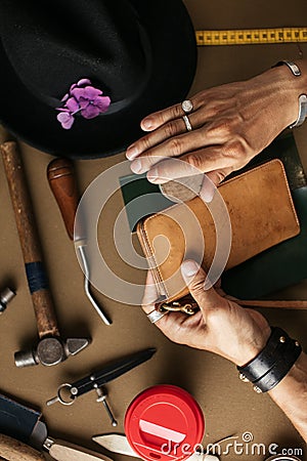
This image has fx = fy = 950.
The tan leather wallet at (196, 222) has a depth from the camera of 1105 millimetres.
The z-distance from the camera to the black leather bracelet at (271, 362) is 1079 millimetres.
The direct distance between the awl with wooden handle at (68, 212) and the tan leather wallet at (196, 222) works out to 168 millimetres.
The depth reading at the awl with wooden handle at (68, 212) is 1169 millimetres.
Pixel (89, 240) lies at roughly 1186 millimetres from the camera.
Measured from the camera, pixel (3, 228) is 1185 millimetres away.
